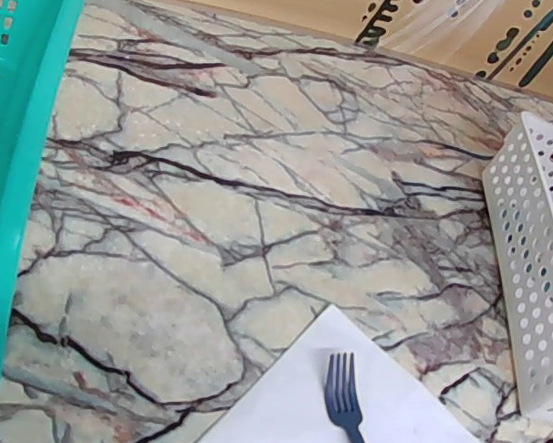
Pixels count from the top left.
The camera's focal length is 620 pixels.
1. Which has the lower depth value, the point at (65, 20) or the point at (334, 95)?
For the point at (65, 20) versus the point at (334, 95), closer to the camera is the point at (65, 20).
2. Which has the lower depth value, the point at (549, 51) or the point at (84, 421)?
For the point at (549, 51) versus the point at (84, 421), closer to the camera is the point at (84, 421).
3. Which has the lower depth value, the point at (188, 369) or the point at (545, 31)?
For the point at (188, 369) versus the point at (545, 31), closer to the camera is the point at (188, 369).
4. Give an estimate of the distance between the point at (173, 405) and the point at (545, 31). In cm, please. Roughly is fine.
From the point at (173, 405) to the point at (545, 31) it is 69 cm.
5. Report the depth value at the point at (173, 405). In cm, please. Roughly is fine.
Relative to the camera, the point at (173, 405) sits at a depth of 32 cm.
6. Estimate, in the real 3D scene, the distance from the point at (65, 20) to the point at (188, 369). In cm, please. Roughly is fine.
From the point at (65, 20) to the point at (188, 369) it is 21 cm.
